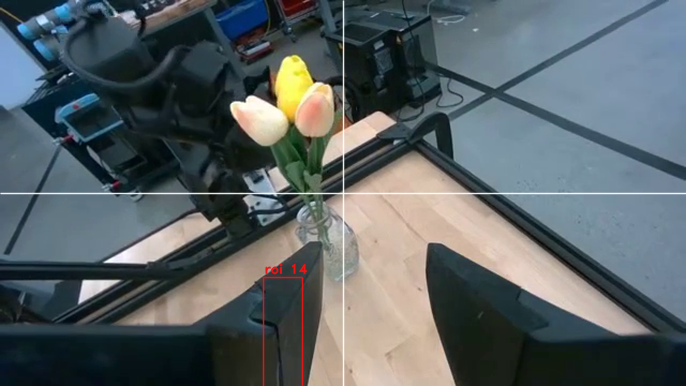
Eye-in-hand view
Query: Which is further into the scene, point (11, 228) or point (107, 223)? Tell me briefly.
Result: Point (11, 228), I'd say.
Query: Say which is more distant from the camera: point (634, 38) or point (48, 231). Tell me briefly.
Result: Farther: point (48, 231)
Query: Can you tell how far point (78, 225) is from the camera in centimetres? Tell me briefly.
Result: Estimated at 255 cm.
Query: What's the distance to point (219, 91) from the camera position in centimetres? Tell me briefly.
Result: The camera is 35 cm from point (219, 91).
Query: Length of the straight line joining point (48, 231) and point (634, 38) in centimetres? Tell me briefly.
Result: Looks like 436 cm.
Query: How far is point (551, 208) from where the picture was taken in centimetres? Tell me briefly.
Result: Close to 152 cm.
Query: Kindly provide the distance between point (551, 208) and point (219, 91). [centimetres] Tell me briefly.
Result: Roughly 157 cm.
